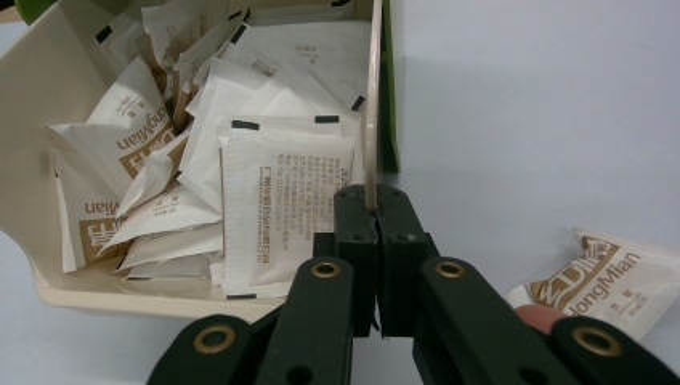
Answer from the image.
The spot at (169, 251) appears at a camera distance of 14.9 centimetres.
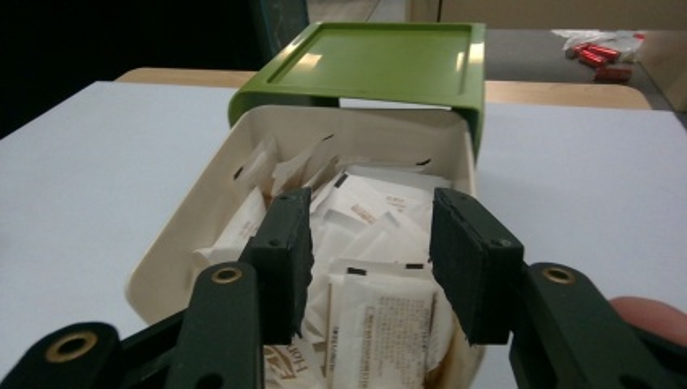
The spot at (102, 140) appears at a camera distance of 44.3 centimetres.
